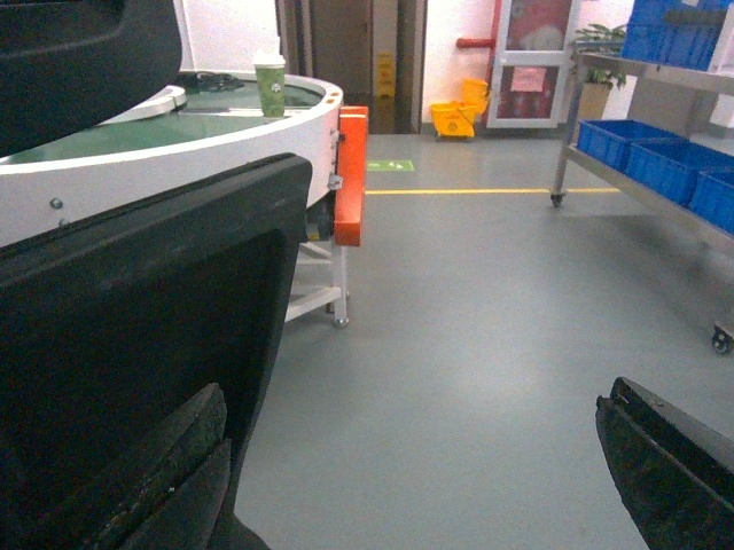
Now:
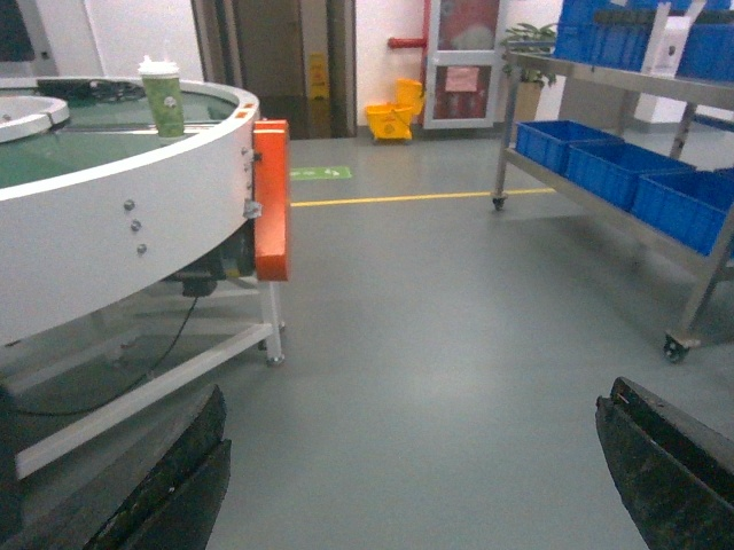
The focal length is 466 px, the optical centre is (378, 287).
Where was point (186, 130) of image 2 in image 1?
[285, 112]
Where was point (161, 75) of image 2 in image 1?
[271, 65]
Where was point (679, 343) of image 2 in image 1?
[728, 334]
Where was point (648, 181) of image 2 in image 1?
[707, 177]
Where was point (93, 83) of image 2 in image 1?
[199, 74]
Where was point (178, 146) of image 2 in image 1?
[281, 123]
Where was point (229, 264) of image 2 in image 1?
[312, 228]
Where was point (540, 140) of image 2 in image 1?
[602, 137]
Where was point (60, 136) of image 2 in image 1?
[181, 116]
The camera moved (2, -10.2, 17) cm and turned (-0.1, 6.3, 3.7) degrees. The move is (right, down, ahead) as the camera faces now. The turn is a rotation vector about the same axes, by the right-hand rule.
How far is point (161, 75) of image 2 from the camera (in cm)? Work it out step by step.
Same point in image 1: (271, 65)
Lens distortion: small
Corrected for the turn = (271, 65) rotated by (0.1, -6.3, -3.7) degrees = (200, 66)
Shift in x = 200 - 161 = 39 px
Pixels from centre = 200 - 378 = -178 px
Depth = (focal length * move right - pixels from centre * move ahead) / shift = (466 * 2 - (-178) * 17) / 39 = (932 - (-3026)) / 39 = 3958 / 39 = 101.5 cm
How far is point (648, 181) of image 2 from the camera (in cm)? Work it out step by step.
Same point in image 1: (707, 177)
Lens distortion: small
Corrected for the turn = (707, 177) rotated by (0.1, -6.3, -3.7) degrees = (629, 165)
Shift in x = 629 - 648 = -19 px
Pixels from centre = 629 - 378 = 251 px
Depth = (focal length * move right - pixels from centre * move ahead) / shift = (466 * 2 - 251 * 17) / (-19) = (932 - 4267) / (-19) = -3335 / (-19) = 175.5 cm
